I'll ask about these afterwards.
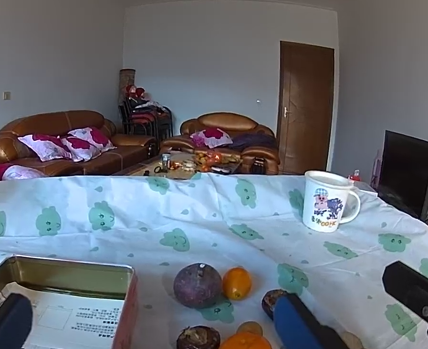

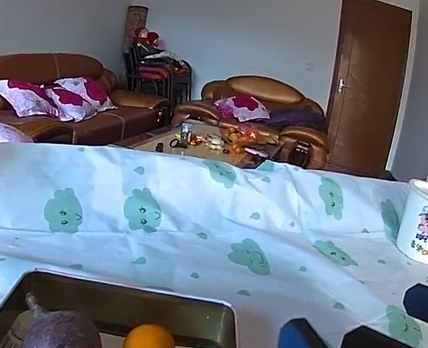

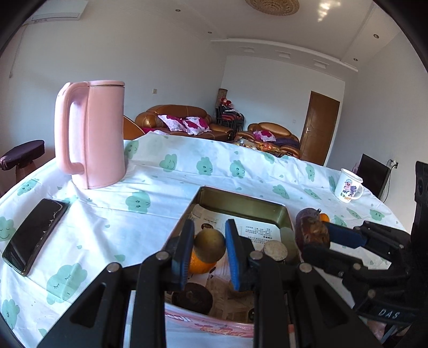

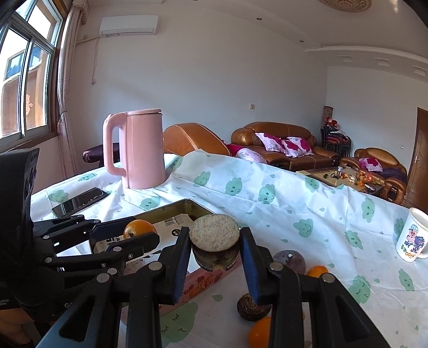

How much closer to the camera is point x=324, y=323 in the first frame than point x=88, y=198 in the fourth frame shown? 0.10 m
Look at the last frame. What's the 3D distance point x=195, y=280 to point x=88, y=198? 0.37 m
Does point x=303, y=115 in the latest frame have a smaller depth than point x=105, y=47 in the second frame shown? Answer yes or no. Yes
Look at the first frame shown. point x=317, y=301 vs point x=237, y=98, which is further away Point x=237, y=98
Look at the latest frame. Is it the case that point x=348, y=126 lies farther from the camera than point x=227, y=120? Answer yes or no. Yes
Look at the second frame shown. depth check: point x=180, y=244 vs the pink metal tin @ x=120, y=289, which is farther Point x=180, y=244
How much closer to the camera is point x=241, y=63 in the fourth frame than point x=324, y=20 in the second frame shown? 1.57 m
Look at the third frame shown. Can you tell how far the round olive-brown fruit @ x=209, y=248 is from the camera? 0.11 m
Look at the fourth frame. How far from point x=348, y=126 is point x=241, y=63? 2.97 m
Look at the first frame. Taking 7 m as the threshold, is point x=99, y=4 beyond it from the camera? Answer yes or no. No
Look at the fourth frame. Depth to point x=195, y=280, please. 0.17 m
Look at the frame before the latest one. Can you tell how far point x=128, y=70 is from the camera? 1.85 m
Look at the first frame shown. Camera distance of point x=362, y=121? 3.32 m
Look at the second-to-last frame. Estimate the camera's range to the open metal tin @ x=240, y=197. 0.26 m
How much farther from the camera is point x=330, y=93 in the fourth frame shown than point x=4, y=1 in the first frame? 1.54 m
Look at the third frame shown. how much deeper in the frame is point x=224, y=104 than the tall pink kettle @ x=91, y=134 3.83 m
